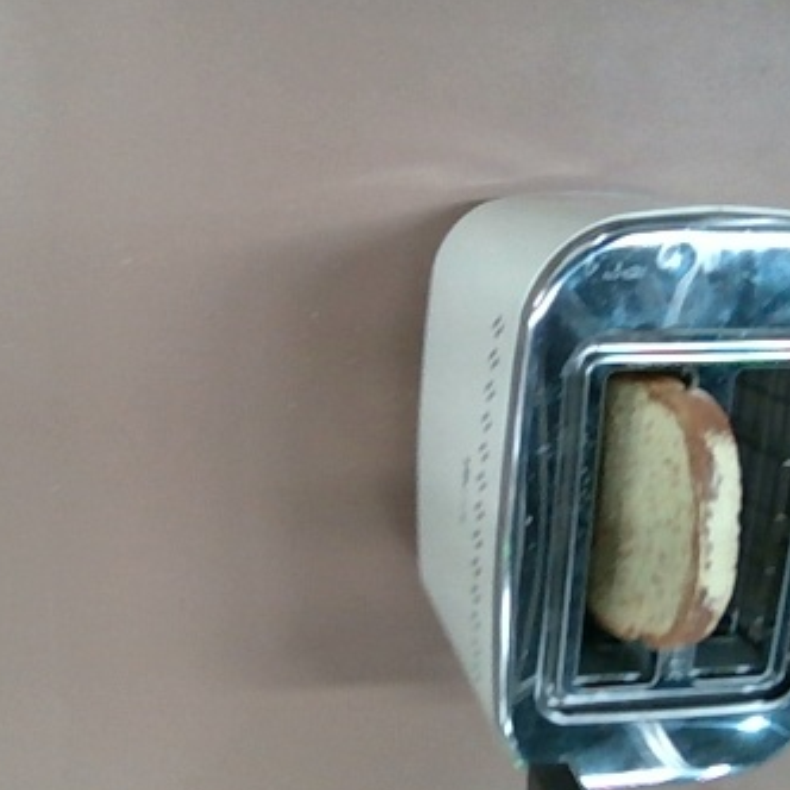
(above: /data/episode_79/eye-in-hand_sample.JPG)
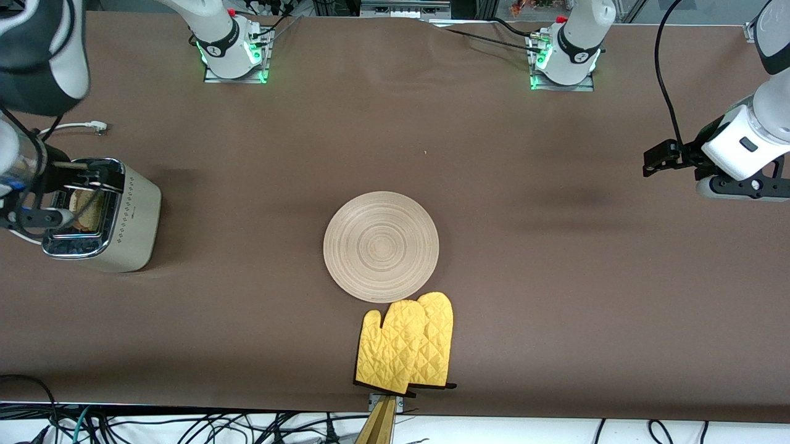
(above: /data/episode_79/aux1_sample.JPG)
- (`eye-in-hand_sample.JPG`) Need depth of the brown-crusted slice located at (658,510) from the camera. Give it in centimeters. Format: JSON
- {"value_cm": 35}
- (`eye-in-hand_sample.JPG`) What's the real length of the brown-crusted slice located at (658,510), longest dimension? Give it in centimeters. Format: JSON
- {"value_cm": 11}
